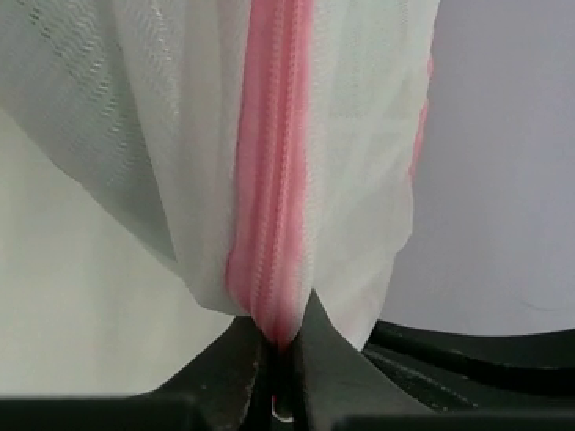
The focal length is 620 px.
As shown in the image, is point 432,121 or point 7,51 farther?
point 432,121

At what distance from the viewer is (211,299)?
114mm

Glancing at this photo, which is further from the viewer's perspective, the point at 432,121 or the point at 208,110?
the point at 432,121

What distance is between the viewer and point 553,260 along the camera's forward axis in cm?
69.9

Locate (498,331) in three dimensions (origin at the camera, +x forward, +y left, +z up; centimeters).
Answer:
(71.4, -24.5, -13.4)

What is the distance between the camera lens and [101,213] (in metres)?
0.276

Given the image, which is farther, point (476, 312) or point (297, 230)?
point (476, 312)

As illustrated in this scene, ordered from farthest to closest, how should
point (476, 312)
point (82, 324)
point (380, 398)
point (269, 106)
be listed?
point (476, 312) → point (82, 324) → point (269, 106) → point (380, 398)

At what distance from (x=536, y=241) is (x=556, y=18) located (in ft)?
0.857

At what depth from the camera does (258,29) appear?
0.335 ft

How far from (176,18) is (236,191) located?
0.032 metres

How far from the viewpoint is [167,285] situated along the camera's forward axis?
13.91 inches

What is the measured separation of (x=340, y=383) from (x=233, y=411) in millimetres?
18

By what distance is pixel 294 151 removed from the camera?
4.06 inches

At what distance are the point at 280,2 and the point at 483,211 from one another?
66.8 centimetres

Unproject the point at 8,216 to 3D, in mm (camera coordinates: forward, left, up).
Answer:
(223, 102, 0)

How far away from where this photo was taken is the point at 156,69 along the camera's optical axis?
0.110m

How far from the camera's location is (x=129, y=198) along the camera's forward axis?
0.420ft

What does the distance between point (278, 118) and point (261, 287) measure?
0.096 ft

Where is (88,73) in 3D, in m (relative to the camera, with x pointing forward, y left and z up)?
(0.115, 0.037, 0.027)

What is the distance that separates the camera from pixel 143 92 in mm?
112

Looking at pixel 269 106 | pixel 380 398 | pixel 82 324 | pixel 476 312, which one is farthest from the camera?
pixel 476 312
